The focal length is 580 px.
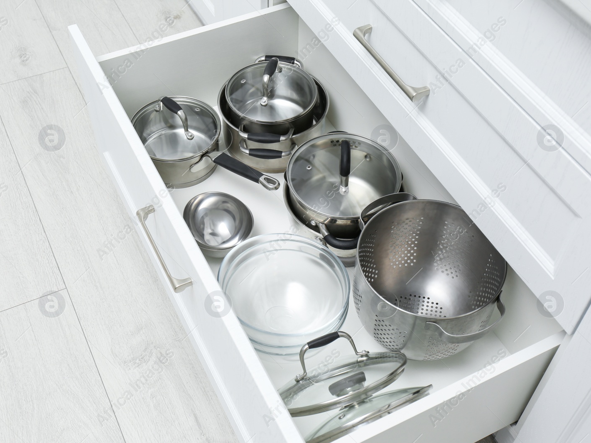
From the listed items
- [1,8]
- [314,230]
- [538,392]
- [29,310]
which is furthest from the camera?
[1,8]

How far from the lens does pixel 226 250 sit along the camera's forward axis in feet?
3.66

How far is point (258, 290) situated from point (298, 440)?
42 cm

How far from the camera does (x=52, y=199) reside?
59.5 inches

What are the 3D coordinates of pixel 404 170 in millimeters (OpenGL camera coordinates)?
(220, 103, -1165)

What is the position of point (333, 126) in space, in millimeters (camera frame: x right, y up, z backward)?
(88, 222, -1346)

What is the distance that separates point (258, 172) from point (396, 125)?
12.8 inches

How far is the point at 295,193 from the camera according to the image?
108 cm

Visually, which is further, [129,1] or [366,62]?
[129,1]

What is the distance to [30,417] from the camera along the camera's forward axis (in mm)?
1161

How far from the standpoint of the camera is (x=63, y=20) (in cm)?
199

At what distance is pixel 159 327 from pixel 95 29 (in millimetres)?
1173

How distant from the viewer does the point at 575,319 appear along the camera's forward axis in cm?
70

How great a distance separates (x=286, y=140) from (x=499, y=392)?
2.07 feet

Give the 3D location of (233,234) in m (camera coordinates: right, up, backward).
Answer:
(-0.12, -0.03, -1.15)

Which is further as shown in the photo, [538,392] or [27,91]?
[27,91]

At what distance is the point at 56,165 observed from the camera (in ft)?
5.18

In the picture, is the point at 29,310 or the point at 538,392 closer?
the point at 538,392

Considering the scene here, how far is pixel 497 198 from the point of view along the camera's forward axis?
0.76 metres

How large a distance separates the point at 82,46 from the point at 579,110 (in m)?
0.89

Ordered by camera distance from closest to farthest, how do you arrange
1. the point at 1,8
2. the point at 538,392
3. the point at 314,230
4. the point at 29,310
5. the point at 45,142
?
1. the point at 538,392
2. the point at 314,230
3. the point at 29,310
4. the point at 45,142
5. the point at 1,8

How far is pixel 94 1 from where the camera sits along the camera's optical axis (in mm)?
2066

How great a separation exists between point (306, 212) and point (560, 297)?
51cm
